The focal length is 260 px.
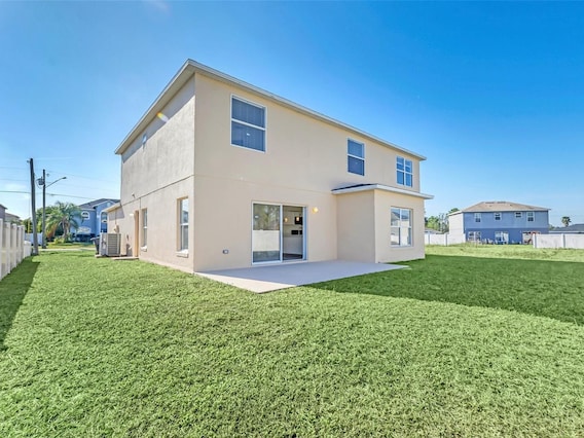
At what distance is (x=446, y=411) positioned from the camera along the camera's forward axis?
5.81ft

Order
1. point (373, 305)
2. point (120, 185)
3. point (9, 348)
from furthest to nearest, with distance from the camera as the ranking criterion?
point (120, 185), point (373, 305), point (9, 348)

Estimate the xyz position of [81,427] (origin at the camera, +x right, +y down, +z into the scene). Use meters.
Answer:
(-1.32, 1.31, 1.65)

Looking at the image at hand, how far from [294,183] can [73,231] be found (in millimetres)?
41998

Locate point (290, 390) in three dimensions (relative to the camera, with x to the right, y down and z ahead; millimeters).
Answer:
(-13, 1331, 2016)

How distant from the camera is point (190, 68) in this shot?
285 inches

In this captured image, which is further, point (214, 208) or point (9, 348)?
point (214, 208)

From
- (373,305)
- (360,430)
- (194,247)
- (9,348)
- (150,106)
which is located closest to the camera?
(360,430)

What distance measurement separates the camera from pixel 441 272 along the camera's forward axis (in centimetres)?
744

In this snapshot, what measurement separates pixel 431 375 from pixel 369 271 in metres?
5.39

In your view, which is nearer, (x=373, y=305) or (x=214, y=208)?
(x=373, y=305)

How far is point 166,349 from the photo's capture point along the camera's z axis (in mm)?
2688

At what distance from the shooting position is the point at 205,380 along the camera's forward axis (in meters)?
2.14

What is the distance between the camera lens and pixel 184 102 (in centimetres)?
808

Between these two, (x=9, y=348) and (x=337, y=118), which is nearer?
(x=9, y=348)

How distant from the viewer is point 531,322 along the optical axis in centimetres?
346

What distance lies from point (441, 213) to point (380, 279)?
244 ft

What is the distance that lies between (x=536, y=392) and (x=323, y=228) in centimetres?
844

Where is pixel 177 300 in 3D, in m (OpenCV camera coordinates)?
(-1.97, 1.40, 4.48)

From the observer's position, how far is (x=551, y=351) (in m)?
2.64

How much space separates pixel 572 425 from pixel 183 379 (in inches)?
108

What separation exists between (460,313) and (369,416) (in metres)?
2.91

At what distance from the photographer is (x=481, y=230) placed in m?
38.9
